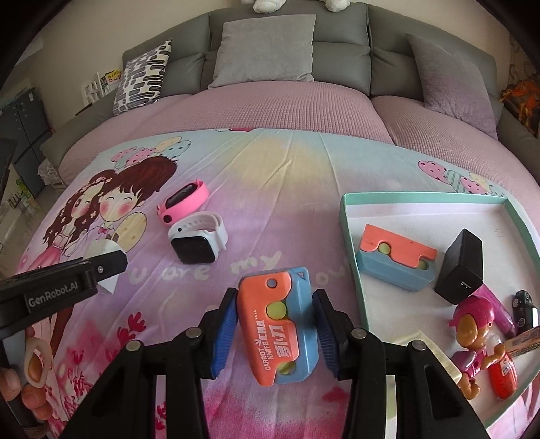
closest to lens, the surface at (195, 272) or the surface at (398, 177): the surface at (195, 272)
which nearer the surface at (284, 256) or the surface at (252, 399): the surface at (252, 399)
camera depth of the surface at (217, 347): 0.068 m
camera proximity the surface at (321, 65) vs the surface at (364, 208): the surface at (364, 208)
